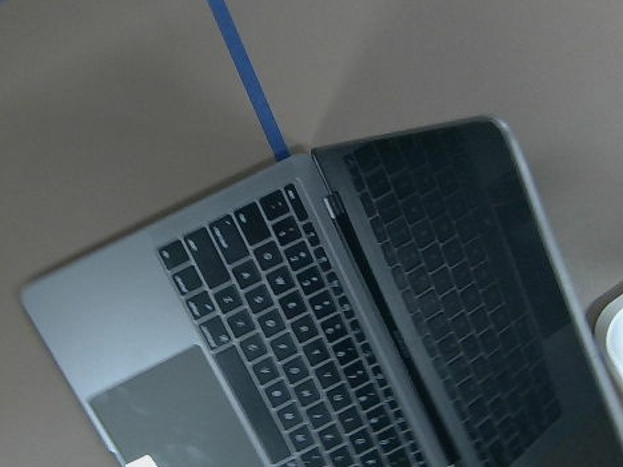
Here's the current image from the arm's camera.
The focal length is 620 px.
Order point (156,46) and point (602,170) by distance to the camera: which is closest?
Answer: Point (156,46).
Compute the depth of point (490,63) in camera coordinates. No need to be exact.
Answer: 429 mm.
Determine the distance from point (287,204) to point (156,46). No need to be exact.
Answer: 132 mm.
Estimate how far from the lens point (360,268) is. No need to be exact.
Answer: 431 mm.
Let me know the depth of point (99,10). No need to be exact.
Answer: 384 mm.
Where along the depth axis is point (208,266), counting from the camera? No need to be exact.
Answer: 413 mm.
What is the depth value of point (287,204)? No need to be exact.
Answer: 416 mm.
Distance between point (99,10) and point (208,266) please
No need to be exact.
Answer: 176 mm.
